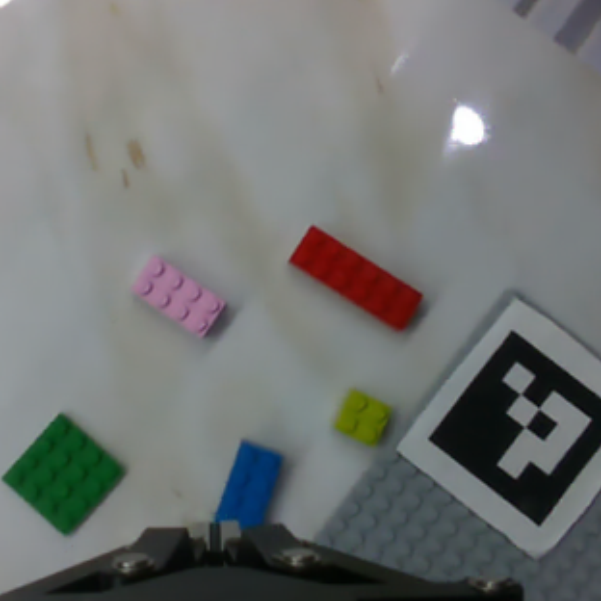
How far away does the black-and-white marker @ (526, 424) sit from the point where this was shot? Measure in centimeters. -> 31.7 centimeters from the camera.
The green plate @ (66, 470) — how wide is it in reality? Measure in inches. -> I'd estimate 1.2 inches.
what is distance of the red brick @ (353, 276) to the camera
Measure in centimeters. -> 31.4 centimeters or so.
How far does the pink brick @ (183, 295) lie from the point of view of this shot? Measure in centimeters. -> About 31.4 centimeters from the camera.
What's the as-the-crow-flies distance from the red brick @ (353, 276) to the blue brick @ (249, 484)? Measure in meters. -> 0.084 meters
